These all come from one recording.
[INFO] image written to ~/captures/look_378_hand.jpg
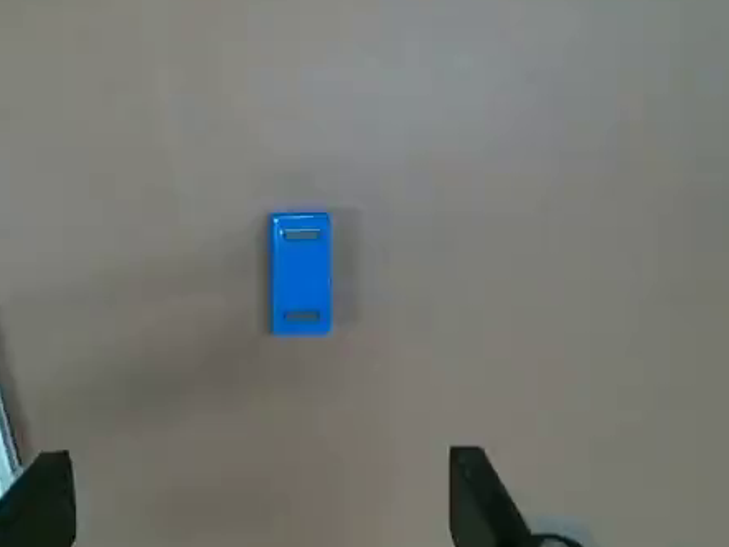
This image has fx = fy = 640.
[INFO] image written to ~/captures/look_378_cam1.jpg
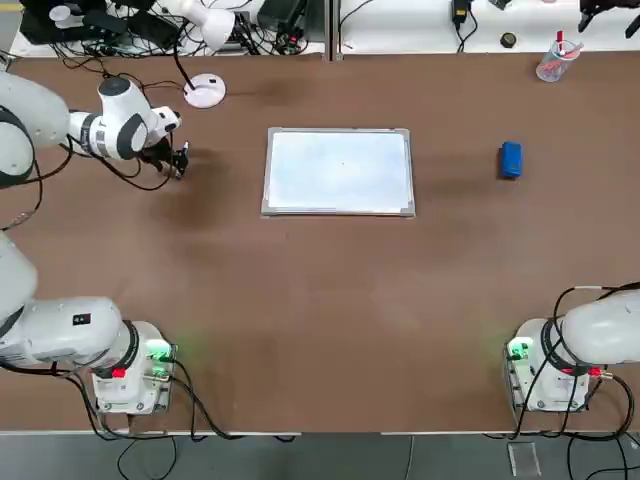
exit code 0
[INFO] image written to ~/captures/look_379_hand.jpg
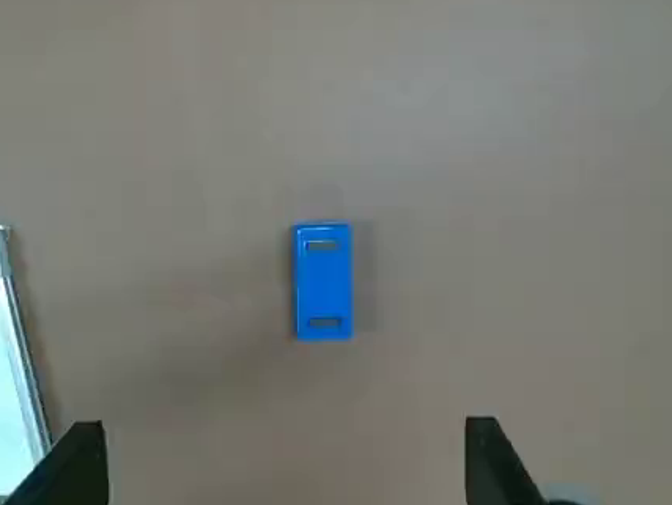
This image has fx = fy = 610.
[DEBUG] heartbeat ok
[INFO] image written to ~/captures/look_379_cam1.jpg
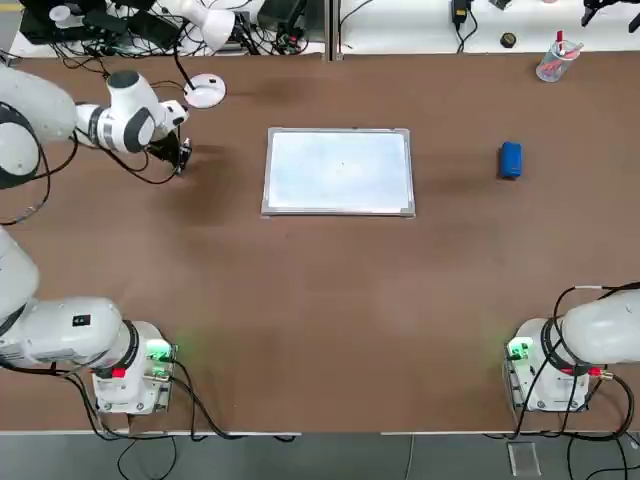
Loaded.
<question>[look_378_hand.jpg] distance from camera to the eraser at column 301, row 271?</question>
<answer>55.7 centimetres</answer>
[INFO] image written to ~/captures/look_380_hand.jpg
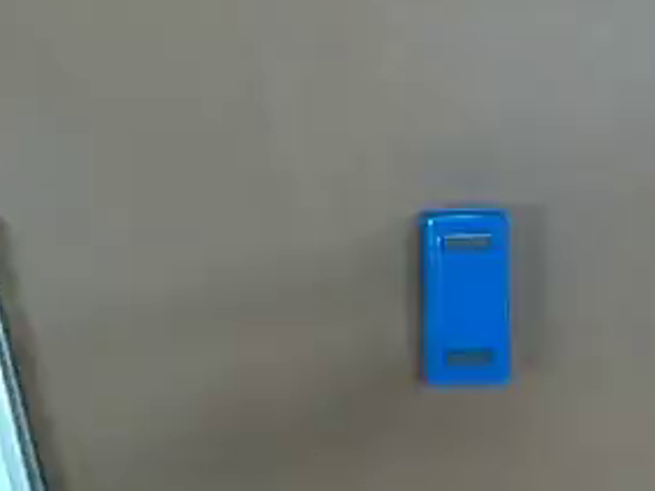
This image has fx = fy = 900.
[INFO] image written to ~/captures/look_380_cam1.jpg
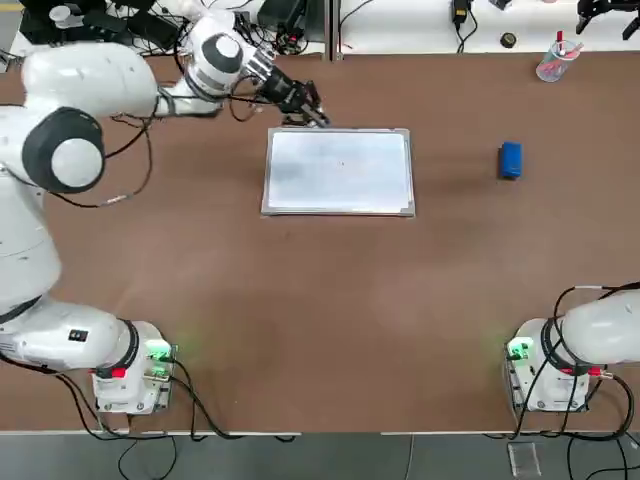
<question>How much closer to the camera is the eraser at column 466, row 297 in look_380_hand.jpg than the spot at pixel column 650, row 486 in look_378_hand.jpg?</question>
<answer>11.0 centimetres</answer>
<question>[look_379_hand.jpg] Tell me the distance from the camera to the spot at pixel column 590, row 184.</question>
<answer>58.8 centimetres</answer>
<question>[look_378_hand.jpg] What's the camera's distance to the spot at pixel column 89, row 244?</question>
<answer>57.0 centimetres</answer>
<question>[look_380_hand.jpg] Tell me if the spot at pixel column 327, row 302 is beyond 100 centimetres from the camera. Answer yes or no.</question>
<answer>no</answer>
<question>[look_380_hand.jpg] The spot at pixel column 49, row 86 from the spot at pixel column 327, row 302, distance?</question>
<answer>22.7 centimetres</answer>
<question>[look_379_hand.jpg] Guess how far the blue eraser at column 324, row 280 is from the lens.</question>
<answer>56.7 centimetres</answer>
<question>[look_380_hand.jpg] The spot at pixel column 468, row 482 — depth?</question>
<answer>59.4 centimetres</answer>
